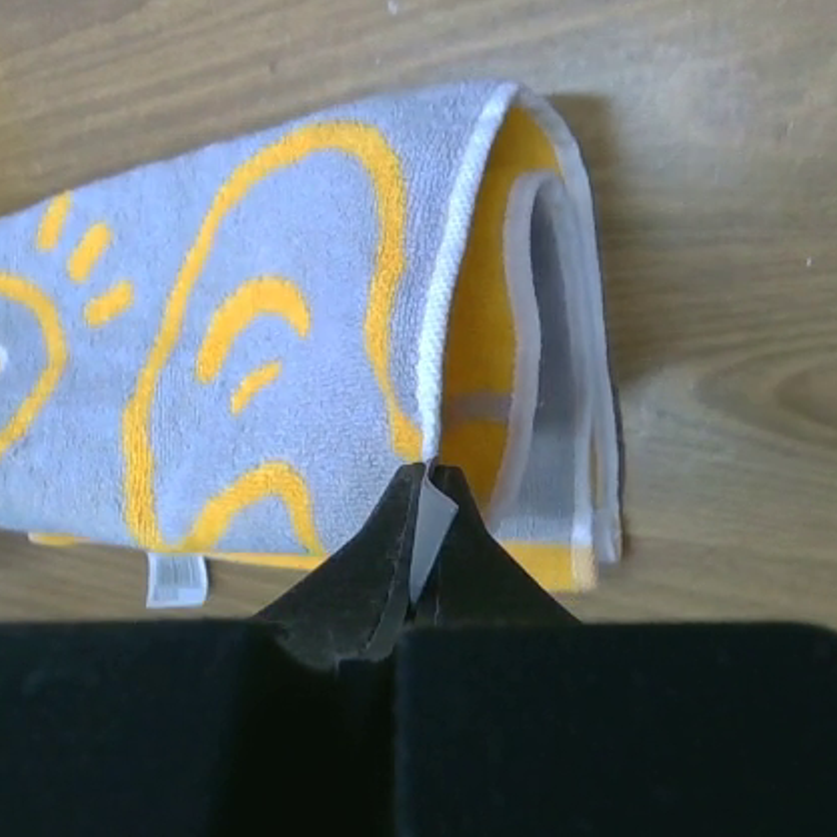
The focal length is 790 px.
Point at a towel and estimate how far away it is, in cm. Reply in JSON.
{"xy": [193, 355], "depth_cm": 21.1}
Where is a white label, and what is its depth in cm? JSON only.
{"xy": [175, 575], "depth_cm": 31.4}
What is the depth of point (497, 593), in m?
0.086
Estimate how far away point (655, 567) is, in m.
0.220
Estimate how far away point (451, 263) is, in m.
0.163
